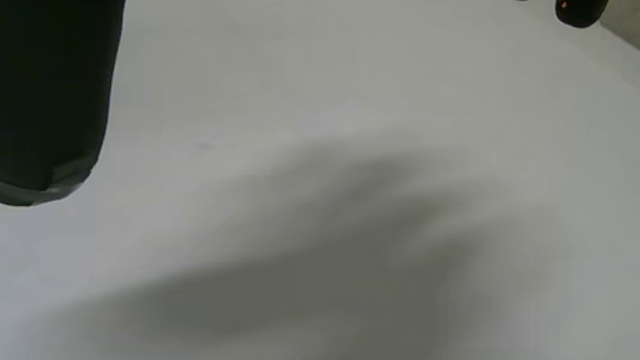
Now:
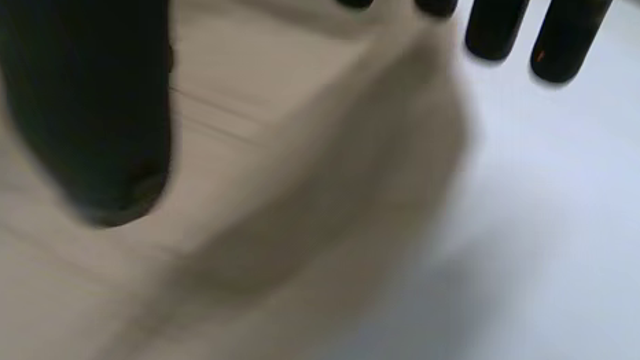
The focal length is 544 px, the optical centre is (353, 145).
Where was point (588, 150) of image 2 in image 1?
[598, 177]
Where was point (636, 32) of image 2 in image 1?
out of view
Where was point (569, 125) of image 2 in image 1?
[581, 152]
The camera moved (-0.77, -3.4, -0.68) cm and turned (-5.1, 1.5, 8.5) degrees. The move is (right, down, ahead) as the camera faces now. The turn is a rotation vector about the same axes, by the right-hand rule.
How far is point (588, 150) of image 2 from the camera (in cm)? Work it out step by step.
Same point in image 1: (598, 177)
Lens distortion: small
With the camera's turn undone = (598, 177) rotated by (5.1, -1.5, -8.5) degrees = (580, 93)
Shift in y = 93 - 150 = -57 px
Pixels from centre = 93 - 145 = -52 px
Depth = (focal length × move down - pixels from centre × move ahead) / shift = (544 × (-3.4) - (-52) × (-0.68)) / (-57) = (-1849.6 - 35.36) / (-57) = -1884.96 / (-57) = 33.1 cm
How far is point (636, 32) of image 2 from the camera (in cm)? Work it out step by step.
Same point in image 1: out of view, so can't triangulate
Depth ≈ 56.5 cm
